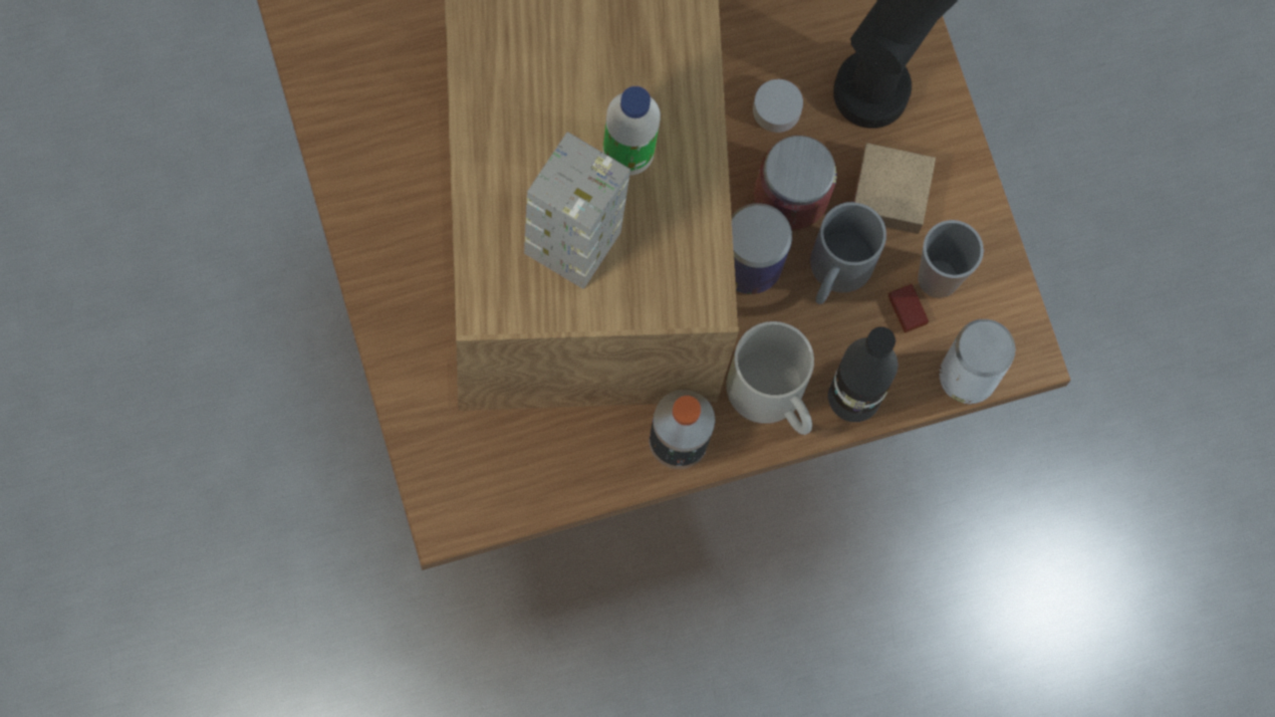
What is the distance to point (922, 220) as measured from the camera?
3347mm

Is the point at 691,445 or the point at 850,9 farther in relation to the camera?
the point at 850,9

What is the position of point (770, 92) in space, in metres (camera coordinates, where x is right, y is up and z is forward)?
(0.152, 0.305, 3.389)

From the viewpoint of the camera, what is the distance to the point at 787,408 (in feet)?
10.73

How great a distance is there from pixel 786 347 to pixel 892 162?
25.4cm

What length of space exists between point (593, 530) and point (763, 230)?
77.6 centimetres

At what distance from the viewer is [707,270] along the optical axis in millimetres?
3057

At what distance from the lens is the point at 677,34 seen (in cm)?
312.6

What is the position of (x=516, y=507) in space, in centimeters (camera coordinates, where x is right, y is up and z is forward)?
(-13.4, -16.4, 327.0)

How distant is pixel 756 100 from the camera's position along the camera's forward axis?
3385mm

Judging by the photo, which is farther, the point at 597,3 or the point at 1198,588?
the point at 1198,588

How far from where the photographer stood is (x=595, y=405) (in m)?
3.30

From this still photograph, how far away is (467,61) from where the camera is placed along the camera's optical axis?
3105 mm

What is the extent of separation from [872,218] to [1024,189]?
829 millimetres

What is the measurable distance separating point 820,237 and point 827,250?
0.062 ft

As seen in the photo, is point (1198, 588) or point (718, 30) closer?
point (718, 30)

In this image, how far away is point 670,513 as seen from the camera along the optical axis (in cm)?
392.2
